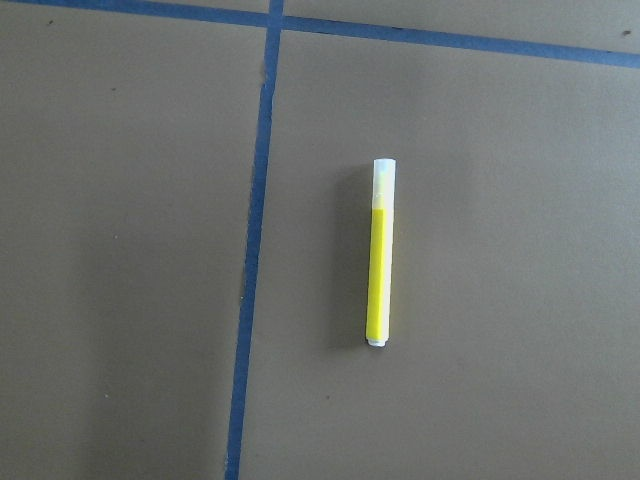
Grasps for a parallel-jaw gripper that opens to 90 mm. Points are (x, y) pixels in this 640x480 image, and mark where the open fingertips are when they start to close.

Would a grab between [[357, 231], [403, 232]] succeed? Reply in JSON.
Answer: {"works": true}

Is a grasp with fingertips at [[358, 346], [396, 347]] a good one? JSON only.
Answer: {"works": false, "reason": "slips"}

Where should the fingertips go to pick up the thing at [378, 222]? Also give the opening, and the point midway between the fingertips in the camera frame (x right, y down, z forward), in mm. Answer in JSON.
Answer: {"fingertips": [[355, 251], [404, 253]], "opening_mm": 36, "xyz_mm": [43, 10, 338]}

